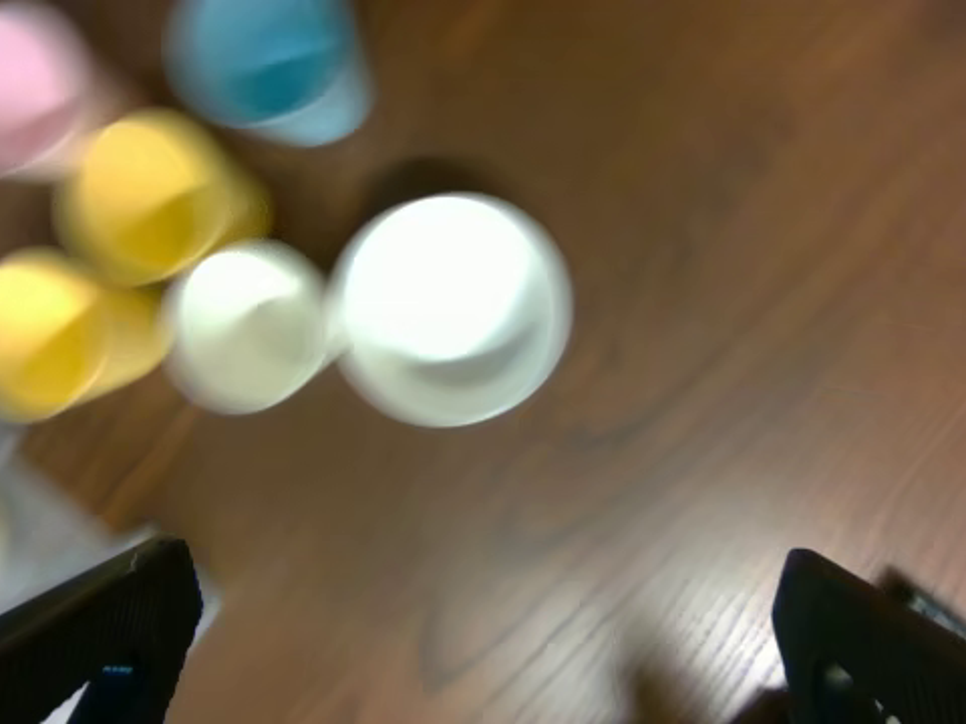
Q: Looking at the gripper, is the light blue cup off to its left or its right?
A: left
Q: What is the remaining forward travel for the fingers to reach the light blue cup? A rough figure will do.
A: about 297 mm
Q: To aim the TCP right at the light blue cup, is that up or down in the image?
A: up
